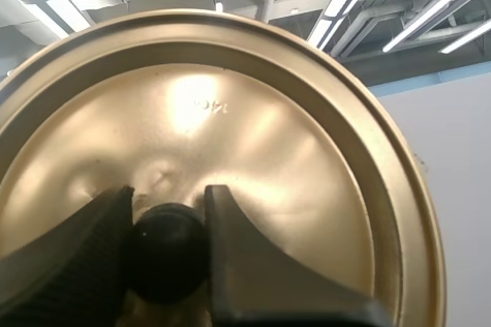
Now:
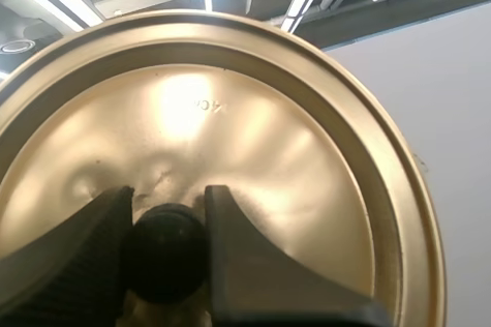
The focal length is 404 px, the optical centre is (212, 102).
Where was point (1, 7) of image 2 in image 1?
[17, 34]
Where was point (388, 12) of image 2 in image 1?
[397, 64]
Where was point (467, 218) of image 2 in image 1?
out of view
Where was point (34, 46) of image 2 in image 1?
hidden
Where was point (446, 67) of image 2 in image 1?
[469, 130]
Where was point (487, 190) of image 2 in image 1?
out of view
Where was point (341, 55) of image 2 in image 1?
hidden
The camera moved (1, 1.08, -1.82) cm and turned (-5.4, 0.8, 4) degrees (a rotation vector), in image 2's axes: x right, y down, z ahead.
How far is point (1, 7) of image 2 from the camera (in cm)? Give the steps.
In image 1: (17, 34)
Lens distortion: small
With the camera's turn undone = (17, 34) rotated by (5.4, -0.8, -4) degrees = (0, 8)
Disparity in x = 0 - 1 = -1 px, too small to triangulate
Depth ≈ 311.0 cm
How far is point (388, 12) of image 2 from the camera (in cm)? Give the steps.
In image 1: (397, 64)
Lens distortion: small
With the camera's turn undone = (397, 64) rotated by (5.4, -0.8, -4) degrees = (388, 13)
Disparity in y = 13 - 12 = 1 px, too small to triangulate
Depth ≈ 485.4 cm
